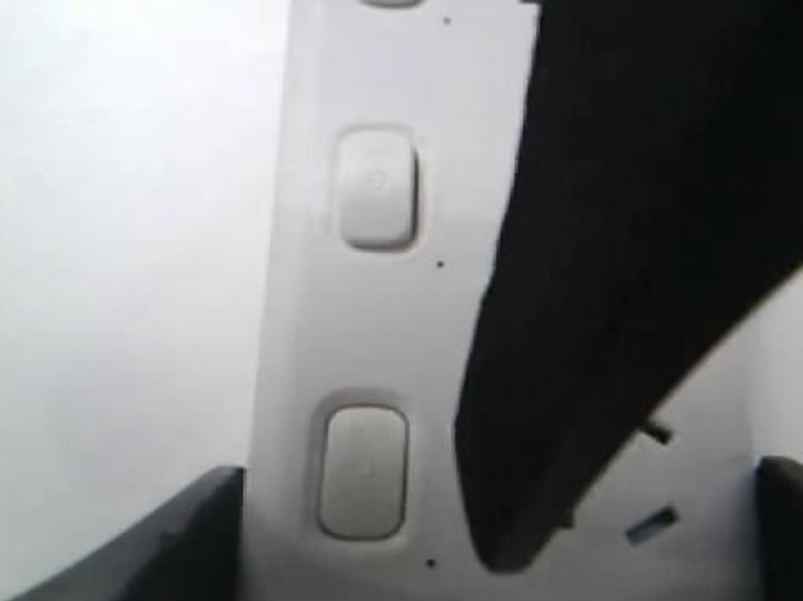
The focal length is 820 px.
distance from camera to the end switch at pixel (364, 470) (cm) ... 10.6
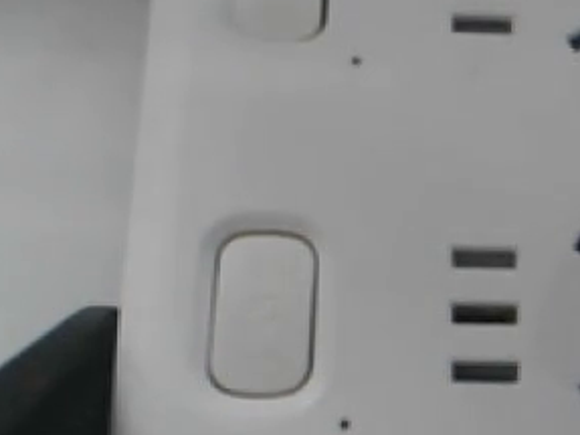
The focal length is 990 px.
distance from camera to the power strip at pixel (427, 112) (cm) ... 11.4
